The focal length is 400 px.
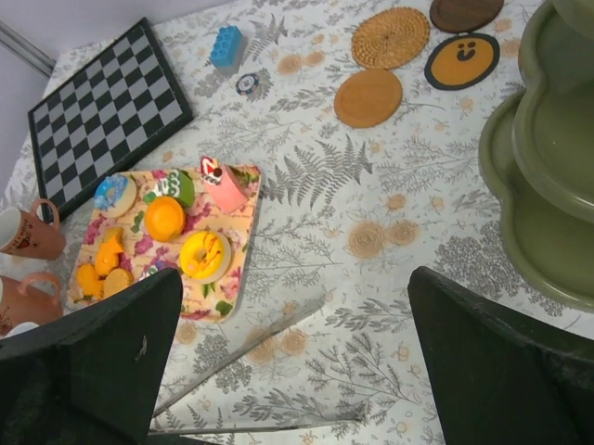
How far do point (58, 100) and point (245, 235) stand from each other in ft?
1.814

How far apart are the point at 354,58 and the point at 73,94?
0.559 m

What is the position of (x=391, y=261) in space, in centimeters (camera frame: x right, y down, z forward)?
(10.3, 4.3, 43.8)

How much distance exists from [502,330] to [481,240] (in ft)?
1.168

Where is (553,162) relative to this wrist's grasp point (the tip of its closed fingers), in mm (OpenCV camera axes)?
(176, -61, 123)

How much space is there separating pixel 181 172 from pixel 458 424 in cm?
52.5

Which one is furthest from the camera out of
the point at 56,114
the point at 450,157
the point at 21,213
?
the point at 56,114

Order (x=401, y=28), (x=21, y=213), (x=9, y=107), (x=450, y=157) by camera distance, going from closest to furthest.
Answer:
(x=450, y=157)
(x=401, y=28)
(x=21, y=213)
(x=9, y=107)

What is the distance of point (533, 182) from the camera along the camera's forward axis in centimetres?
27.7

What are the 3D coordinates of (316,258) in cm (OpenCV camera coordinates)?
(2.4, 4.2, 47.4)

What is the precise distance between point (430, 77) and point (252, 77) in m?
0.271

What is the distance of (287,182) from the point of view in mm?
531

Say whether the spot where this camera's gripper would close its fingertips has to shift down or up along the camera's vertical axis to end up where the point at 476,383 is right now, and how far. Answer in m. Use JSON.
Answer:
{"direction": "down", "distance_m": 0.018}

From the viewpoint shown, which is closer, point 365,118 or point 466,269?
point 466,269

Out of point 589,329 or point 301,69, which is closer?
point 589,329

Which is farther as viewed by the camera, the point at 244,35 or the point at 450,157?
the point at 244,35

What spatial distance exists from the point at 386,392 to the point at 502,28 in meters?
0.452

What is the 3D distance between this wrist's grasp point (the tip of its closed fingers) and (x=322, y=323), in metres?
0.308

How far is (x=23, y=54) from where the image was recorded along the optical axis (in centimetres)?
87.3

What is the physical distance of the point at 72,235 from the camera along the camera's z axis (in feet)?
2.155

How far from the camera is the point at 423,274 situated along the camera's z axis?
136mm

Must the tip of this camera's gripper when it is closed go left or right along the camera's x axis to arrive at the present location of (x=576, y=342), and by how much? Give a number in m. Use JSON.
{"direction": "right", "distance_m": 0.056}

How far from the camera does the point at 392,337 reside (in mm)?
408

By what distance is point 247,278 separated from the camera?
50.0cm

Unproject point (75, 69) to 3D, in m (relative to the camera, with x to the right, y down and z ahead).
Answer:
(-0.472, -0.326, 0.853)

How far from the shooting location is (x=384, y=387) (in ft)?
1.290

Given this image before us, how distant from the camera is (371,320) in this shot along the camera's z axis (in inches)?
16.62
